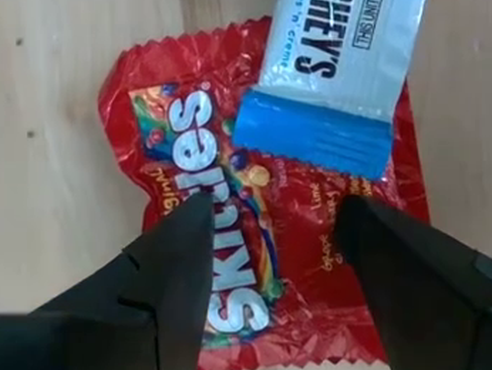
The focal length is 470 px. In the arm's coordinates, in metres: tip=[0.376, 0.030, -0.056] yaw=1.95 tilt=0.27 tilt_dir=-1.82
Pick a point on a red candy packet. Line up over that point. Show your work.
Red candy packet: at (287, 312)
Spot straight below the gripper: (296, 218)
Error right in the picture: about -0.001 m
Error up in the picture: about -0.022 m
Picture right, in the arm's axes = (cos(yaw), sin(yaw)) = (cos(1.95), sin(1.95)) = (-0.370, 0.929)
Picture up, in the arm's axes = (-sin(yaw), cos(yaw)) = (-0.929, -0.370)
Move = error right * picture right + error up * picture up = -0.001 * (-0.370, 0.929) + (-0.022) * (-0.929, -0.370) = (0.021, 0.007) m
New position = tip + move = (0.376, 0.030) + (0.021, 0.007) = (0.397, 0.037) m
Distance to move = sqrt(0.021^2 + 0.007^2) = 0.022 m
Lined up before moving (within 0.02 m)? 0.022 >= 0.02, so no
